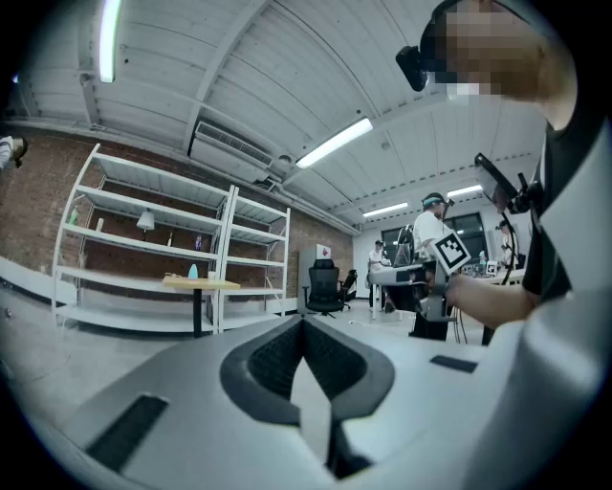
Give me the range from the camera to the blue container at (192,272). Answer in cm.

The blue container at (192,272) sits 107.6 cm from the camera.

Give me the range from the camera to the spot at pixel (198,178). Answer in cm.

The spot at pixel (198,178) sits 200.1 cm from the camera.

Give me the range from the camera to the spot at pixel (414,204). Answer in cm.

The spot at pixel (414,204) sits 376.0 cm from the camera.

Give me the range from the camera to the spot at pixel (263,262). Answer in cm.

The spot at pixel (263,262) sits 200.3 cm from the camera.

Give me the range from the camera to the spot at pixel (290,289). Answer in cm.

The spot at pixel (290,289) sits 309.5 cm from the camera.

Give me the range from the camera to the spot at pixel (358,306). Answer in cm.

The spot at pixel (358,306) sits 358.7 cm from the camera.

